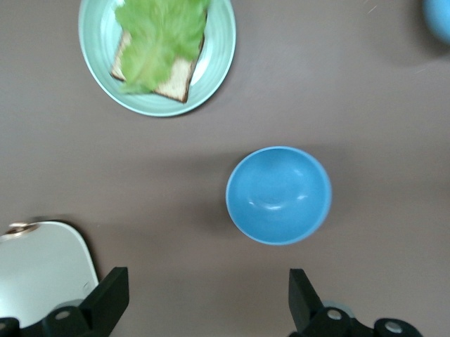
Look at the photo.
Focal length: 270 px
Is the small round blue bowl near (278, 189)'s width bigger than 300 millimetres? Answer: no
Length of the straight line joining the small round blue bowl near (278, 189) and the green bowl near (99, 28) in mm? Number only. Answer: 326
